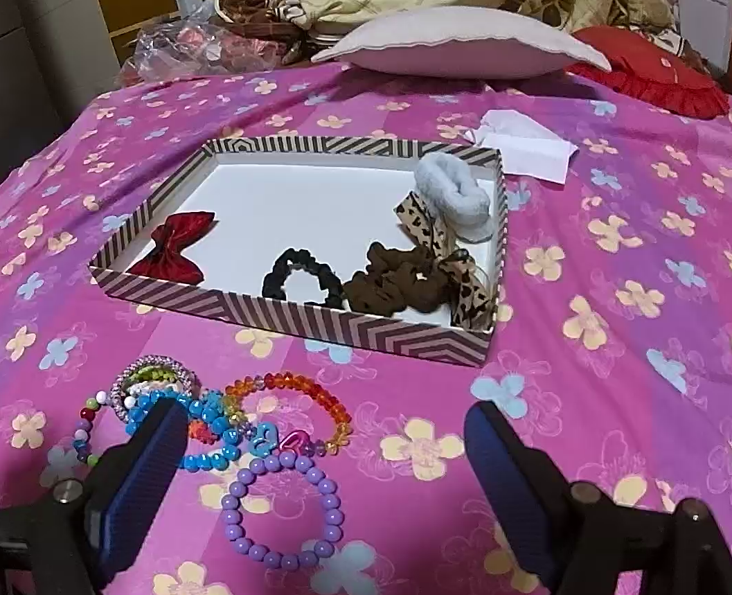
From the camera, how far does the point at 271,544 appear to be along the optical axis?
0.194 m

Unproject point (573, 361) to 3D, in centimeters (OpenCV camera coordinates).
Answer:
(13.8, 4.2, 25.4)

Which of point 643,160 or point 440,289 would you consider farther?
point 643,160

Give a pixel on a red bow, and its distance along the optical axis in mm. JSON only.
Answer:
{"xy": [174, 251], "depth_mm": 353}

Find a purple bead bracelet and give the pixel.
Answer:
[283,510]

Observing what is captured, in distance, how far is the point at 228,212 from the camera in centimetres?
40.2

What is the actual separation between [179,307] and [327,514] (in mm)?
197

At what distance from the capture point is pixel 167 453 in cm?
8.9

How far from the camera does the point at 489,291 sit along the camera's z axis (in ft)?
0.937

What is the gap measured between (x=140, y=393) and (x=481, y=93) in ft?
1.929

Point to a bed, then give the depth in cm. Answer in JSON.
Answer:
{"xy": [654, 261], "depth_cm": 31.0}

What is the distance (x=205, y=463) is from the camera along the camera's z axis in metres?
0.223

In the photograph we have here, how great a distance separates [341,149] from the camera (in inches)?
16.73

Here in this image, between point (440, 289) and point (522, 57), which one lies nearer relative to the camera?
point (440, 289)

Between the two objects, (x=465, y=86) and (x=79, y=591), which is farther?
(x=465, y=86)

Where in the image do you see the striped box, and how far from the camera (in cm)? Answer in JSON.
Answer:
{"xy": [287, 320], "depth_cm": 27.6}

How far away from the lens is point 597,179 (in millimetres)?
403

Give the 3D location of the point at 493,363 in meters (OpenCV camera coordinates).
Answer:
(0.083, 0.042, 0.263)

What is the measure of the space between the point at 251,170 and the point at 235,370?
0.269m

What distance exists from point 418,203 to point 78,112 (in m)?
1.845

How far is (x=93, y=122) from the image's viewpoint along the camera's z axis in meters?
0.665
